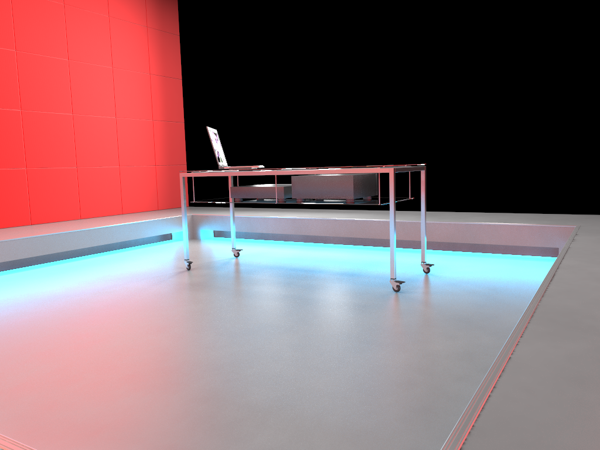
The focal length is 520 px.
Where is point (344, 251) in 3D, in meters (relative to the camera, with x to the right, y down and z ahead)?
(0.36, 0.22, 4.21)

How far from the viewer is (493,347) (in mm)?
1952

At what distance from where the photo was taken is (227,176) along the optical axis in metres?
5.93

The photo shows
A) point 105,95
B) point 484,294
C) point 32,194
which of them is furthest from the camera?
point 105,95

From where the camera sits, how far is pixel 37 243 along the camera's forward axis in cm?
381

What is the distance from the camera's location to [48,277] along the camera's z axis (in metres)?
3.53

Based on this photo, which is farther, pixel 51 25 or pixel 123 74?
pixel 123 74

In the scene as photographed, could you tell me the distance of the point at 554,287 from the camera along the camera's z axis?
1.82m

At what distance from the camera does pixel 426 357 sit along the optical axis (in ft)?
6.14

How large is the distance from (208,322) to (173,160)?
4.00m

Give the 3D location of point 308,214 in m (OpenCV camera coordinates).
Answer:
(0.08, -0.10, 4.86)

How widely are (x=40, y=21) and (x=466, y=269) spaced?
4168 millimetres

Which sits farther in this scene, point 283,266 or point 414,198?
point 414,198

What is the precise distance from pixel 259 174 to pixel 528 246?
2.06 metres

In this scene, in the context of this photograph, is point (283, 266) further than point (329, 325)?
Yes

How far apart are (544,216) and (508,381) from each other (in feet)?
11.1

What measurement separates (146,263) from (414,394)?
2798 millimetres

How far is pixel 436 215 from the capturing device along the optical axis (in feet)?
14.3

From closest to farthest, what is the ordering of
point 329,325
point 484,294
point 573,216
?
point 329,325 < point 484,294 < point 573,216

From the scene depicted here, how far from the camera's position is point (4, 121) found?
4370mm

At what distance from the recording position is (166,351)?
6.63ft

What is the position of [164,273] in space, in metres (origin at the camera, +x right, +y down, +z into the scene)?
(-0.92, 0.33, 3.53)

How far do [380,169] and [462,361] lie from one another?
1252mm
